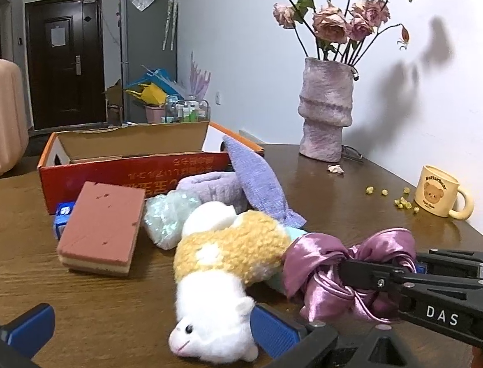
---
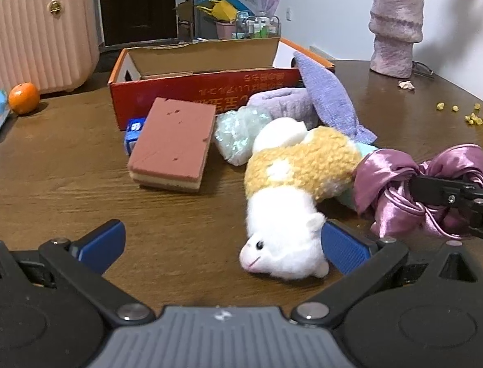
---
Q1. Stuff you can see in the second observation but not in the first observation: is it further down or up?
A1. Down.

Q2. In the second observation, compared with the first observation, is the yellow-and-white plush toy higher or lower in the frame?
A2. Higher.

